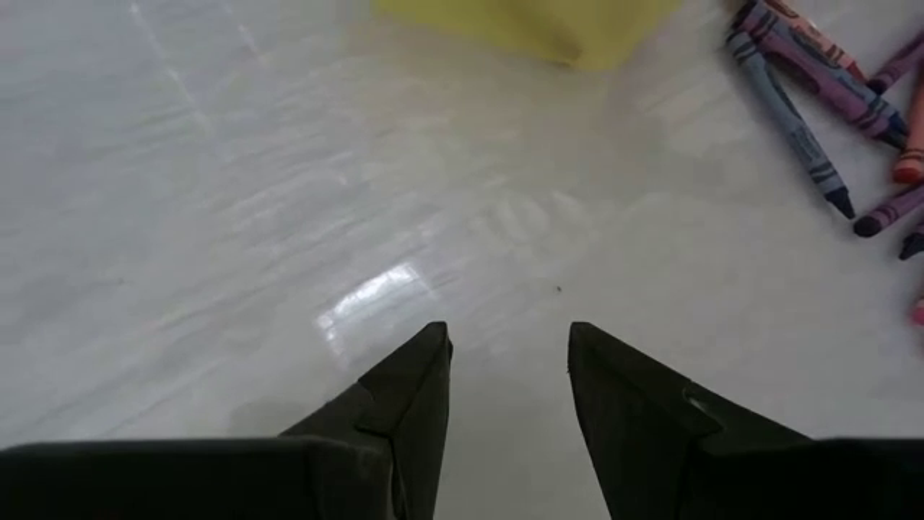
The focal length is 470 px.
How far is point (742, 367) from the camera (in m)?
0.173
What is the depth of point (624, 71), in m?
0.198
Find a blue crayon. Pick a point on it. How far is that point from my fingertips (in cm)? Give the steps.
Where the fingertips would meet: at (509, 346), depth ≈ 11.0 cm
Blue crayon: at (790, 123), depth ≈ 20.1 cm
Forward = object depth - fingertip depth = 20.1 - 11.0 = 9.1 cm
Right of the fingertips ≈ 13.1 cm
Down from the fingertips ≈ -8.0 cm
Straight-line distance = √(forward² + right² + down²) = √(9.1² + 13.1² + (-8.0)²) = 17.8 cm
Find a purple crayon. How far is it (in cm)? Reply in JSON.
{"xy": [900, 204], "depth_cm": 19.9}
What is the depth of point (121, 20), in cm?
16.5
